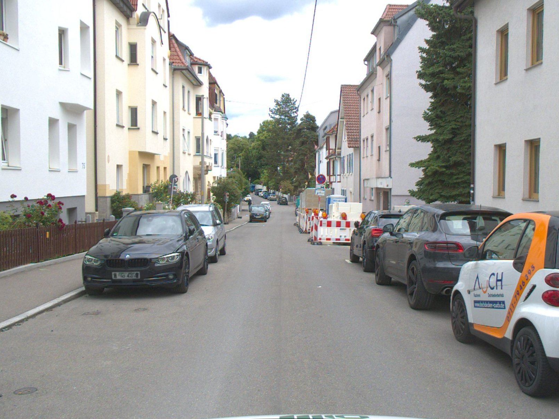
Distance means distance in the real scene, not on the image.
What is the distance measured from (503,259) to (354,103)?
44855mm

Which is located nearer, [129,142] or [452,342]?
[452,342]

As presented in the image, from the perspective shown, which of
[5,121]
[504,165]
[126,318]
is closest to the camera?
[126,318]

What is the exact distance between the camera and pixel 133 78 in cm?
2954

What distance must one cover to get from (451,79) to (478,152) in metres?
6.86

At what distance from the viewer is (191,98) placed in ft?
153

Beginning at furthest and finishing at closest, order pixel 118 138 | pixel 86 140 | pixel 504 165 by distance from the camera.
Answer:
pixel 118 138, pixel 86 140, pixel 504 165

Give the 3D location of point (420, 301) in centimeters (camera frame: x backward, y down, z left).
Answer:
(-857, 134, -216)

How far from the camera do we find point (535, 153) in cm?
1313

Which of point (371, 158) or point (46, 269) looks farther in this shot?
point (371, 158)

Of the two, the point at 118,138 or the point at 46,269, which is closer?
the point at 46,269

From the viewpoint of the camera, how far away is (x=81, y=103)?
19396mm

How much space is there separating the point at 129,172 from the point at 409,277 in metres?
22.8

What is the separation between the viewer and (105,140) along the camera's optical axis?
25960mm

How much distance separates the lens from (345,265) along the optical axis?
15652 millimetres

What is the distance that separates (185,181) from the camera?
43915 mm

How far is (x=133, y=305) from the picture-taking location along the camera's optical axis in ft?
29.8

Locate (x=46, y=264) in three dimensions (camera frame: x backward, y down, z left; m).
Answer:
(-13.31, 1.22, 5.42)

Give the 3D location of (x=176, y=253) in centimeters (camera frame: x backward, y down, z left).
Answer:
(-993, 74, 181)

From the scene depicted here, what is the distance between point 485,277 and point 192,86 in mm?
43030

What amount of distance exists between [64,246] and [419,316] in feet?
33.0

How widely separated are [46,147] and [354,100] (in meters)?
35.7

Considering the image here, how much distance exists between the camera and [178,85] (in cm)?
4147
